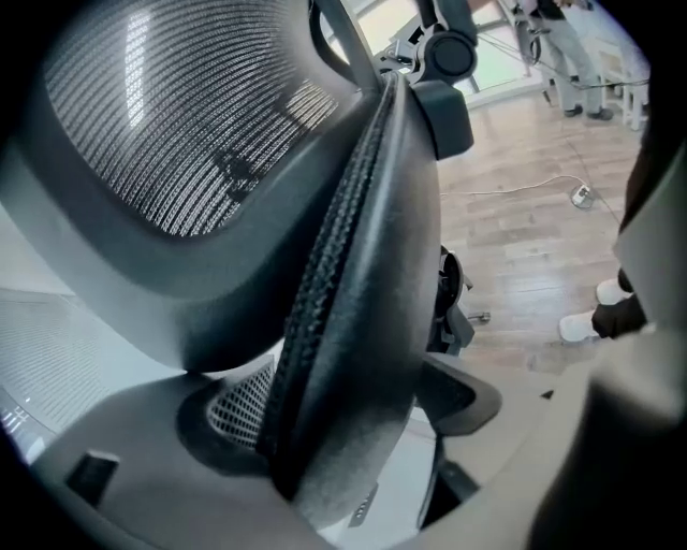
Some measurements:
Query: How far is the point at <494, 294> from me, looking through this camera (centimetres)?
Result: 67.1cm.
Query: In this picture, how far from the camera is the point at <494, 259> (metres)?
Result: 0.725m.
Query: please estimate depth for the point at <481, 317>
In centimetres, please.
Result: 68.0cm.
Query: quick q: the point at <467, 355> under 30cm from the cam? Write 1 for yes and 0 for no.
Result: 0
